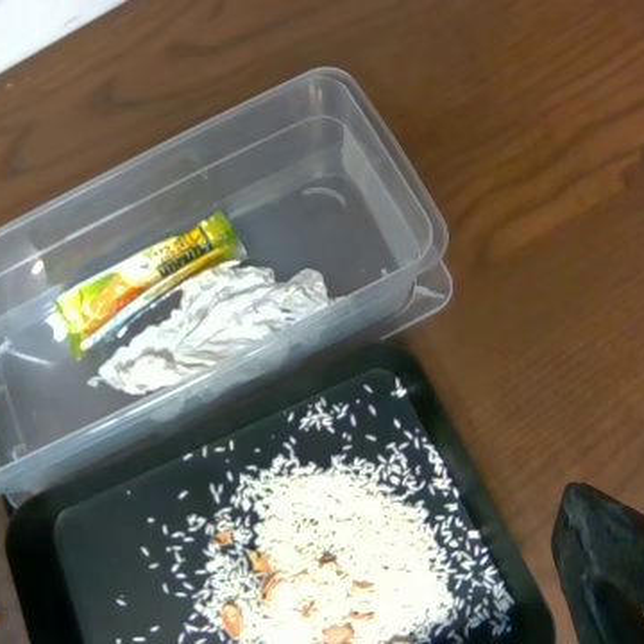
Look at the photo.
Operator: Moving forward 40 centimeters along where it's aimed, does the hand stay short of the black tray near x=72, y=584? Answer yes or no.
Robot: No
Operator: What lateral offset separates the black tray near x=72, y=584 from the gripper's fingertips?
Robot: Left: 12.1 centimeters
